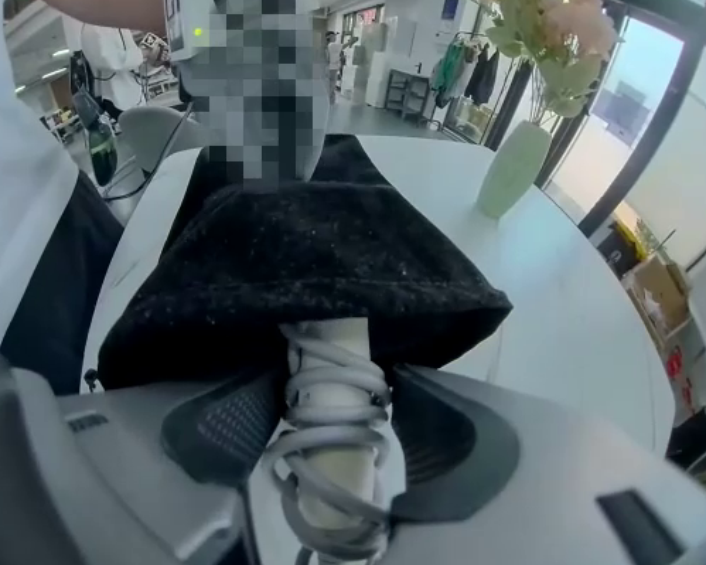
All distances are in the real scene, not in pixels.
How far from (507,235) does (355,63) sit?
195.58 inches

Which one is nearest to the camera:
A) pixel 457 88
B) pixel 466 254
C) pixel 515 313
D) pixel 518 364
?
pixel 518 364

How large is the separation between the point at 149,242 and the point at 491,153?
0.664 metres

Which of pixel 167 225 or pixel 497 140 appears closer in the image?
pixel 167 225

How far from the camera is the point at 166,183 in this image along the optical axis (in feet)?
0.666

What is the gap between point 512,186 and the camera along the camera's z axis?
0.208 m

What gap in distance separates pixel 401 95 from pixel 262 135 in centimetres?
408.7

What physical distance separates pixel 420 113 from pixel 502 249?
12.277ft

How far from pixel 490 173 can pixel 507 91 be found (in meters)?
3.051

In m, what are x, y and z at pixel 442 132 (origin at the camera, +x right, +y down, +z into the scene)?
(1.443, -2.303, 2.751)

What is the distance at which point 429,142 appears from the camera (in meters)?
0.379

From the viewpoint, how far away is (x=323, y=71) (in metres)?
0.127

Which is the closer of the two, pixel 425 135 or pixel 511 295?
pixel 511 295

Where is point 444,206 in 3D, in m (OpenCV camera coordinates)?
(0.119, -0.095, 0.252)

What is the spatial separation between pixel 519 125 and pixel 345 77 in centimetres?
507.7

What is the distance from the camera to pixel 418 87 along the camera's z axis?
244.9 centimetres

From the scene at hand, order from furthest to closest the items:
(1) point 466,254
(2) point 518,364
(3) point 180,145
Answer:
(3) point 180,145, (1) point 466,254, (2) point 518,364

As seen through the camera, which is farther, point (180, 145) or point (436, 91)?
point (436, 91)

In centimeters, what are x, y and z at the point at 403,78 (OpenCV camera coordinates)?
(89.3, -325.0, 252.5)

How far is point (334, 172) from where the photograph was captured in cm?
24.5

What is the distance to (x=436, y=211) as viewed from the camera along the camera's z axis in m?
0.243

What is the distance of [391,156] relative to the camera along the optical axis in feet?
1.019

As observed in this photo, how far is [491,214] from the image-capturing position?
9.87 inches
